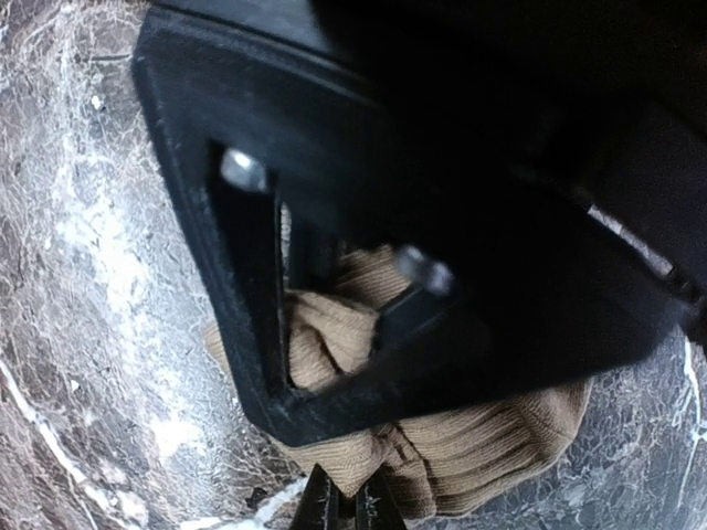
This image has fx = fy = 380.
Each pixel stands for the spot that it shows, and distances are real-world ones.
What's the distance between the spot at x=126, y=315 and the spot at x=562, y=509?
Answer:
Approximately 16.8cm.
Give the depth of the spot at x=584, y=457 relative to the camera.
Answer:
Approximately 10.9cm.
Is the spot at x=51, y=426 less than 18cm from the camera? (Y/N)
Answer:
Y.
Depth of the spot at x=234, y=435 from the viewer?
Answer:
Approximately 9.7cm.
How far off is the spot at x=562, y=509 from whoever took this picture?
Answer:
Approximately 10.9cm.
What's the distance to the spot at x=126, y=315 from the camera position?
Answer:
Approximately 9.4cm.
